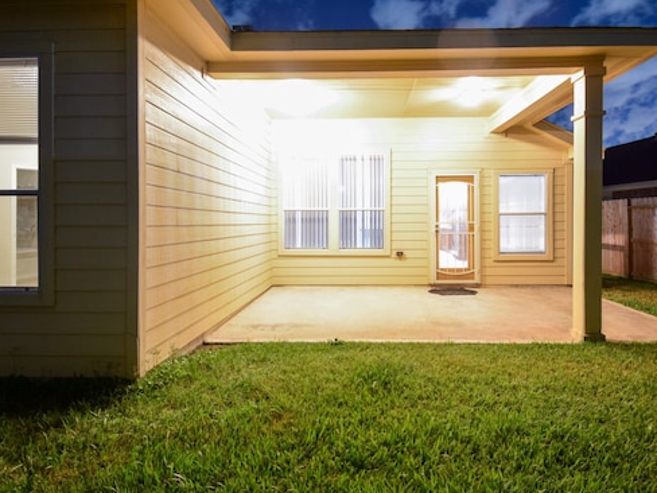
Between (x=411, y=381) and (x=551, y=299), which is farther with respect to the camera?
(x=551, y=299)

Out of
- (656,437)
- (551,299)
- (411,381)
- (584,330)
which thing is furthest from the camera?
(551,299)

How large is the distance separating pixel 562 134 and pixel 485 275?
111 inches

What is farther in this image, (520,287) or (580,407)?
(520,287)

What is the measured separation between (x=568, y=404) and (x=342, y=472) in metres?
1.53

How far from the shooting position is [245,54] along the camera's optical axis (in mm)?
3886

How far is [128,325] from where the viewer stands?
299 cm

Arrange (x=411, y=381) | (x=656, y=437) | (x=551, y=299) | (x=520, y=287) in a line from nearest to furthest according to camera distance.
1. (x=656, y=437)
2. (x=411, y=381)
3. (x=551, y=299)
4. (x=520, y=287)

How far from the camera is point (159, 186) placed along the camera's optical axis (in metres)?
3.21

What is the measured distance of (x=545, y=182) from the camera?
282 inches

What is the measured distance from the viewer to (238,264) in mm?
5334

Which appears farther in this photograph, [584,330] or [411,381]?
[584,330]

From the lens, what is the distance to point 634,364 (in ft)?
10.4

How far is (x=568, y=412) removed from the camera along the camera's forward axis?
2.36 metres

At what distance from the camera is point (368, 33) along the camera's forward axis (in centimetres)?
366

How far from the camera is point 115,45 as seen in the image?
2.94 metres

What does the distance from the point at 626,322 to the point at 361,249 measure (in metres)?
3.98

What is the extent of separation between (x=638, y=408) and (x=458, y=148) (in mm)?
5500

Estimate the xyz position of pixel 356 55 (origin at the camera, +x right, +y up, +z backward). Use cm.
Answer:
(26, 179, -380)

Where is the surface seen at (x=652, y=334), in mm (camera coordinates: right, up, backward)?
(3222, -875, -4008)

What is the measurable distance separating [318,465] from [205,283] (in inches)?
103

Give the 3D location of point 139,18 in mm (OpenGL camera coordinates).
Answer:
(-1342, 1624, -2907)

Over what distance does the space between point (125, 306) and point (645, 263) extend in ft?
28.9
